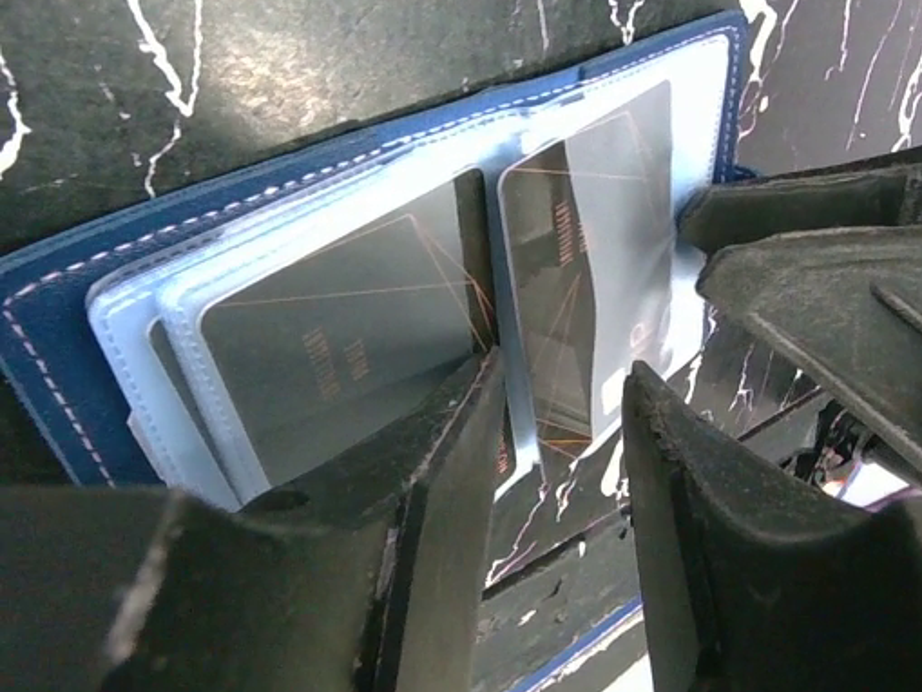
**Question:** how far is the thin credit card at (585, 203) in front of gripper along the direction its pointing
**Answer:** around 1.0 in

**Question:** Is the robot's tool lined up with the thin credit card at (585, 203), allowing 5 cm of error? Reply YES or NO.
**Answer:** YES

